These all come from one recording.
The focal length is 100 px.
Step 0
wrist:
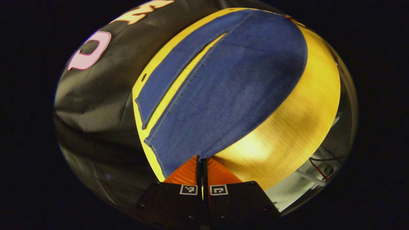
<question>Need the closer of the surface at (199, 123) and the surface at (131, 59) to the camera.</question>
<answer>the surface at (199, 123)</answer>
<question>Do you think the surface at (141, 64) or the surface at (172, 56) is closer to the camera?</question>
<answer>the surface at (172, 56)</answer>
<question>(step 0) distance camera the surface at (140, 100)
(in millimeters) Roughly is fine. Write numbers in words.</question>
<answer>three hundred eighty millimetres</answer>
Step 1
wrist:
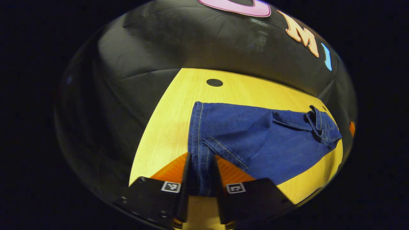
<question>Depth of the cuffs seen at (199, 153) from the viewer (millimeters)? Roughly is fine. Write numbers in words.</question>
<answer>one hundred forty-nine millimetres</answer>
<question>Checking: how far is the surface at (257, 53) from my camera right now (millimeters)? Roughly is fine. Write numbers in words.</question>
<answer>three hundred three millimetres</answer>
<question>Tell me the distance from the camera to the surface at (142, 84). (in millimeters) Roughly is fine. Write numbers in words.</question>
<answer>four hundred twenty-five millimetres</answer>
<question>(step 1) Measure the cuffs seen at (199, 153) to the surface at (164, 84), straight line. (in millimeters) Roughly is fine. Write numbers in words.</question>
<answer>four hundred twenty-seven millimetres</answer>
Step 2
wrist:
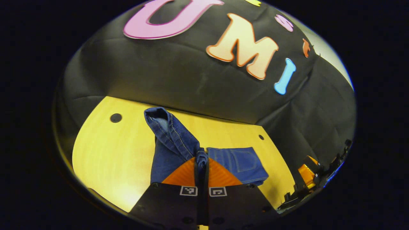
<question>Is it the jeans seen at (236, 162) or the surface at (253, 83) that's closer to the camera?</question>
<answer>the jeans seen at (236, 162)</answer>
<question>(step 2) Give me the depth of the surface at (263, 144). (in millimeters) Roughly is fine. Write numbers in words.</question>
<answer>five hundred sixty-eight millimetres</answer>
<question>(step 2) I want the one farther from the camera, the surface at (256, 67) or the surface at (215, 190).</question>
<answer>the surface at (256, 67)</answer>
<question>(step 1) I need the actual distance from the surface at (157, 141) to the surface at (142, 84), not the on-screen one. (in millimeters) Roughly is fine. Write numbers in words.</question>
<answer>four hundred ten millimetres</answer>
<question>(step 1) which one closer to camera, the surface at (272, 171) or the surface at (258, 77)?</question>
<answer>the surface at (272, 171)</answer>
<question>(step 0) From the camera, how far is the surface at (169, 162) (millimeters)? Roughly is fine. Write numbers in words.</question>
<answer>one hundred ninety-eight millimetres</answer>
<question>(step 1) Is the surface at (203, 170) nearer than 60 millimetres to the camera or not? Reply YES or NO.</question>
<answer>NO</answer>
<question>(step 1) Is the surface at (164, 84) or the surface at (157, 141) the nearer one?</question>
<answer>the surface at (157, 141)</answer>
